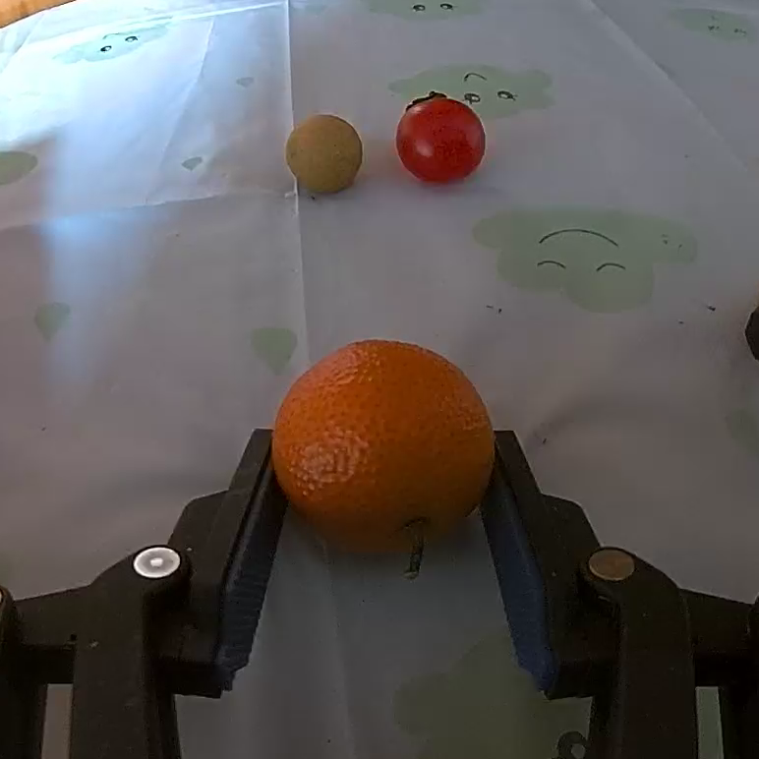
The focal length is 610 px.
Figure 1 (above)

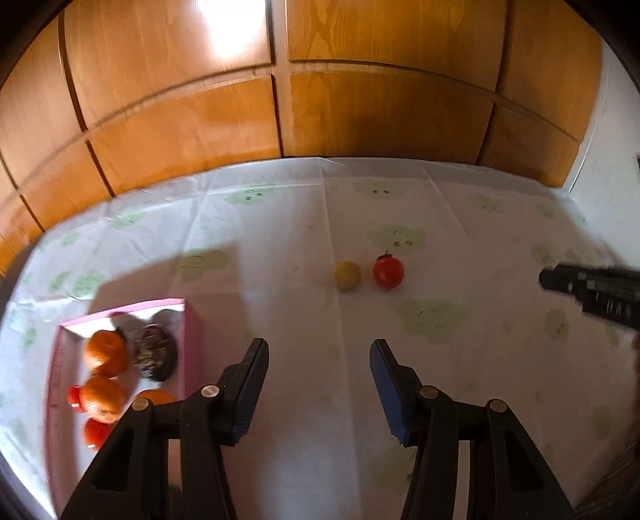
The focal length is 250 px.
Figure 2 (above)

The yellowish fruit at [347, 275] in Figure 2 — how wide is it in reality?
2.3 cm
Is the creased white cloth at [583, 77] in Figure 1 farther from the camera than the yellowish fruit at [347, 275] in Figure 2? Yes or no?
yes
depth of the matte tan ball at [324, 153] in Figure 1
17.8 cm
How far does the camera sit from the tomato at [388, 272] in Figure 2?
20.3 cm
